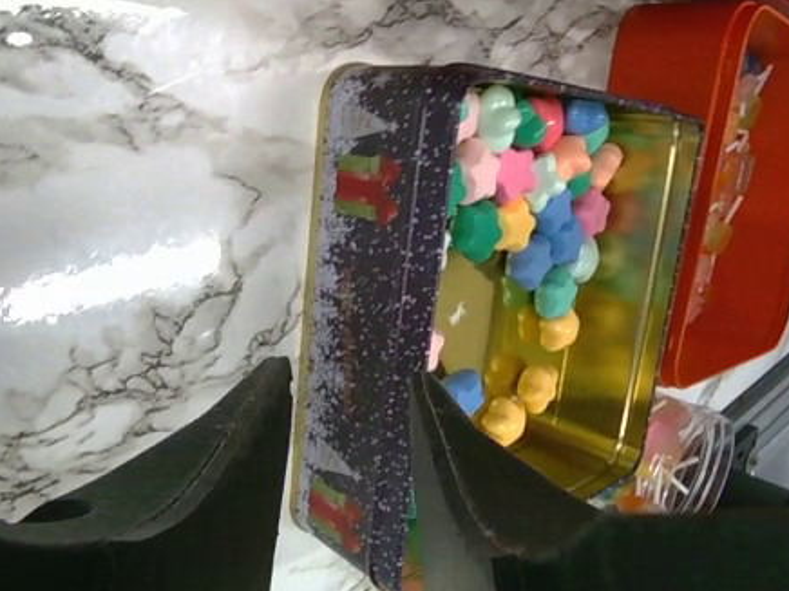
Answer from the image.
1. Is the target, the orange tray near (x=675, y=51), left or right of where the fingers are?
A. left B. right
B
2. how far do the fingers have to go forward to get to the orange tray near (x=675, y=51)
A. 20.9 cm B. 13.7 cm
A
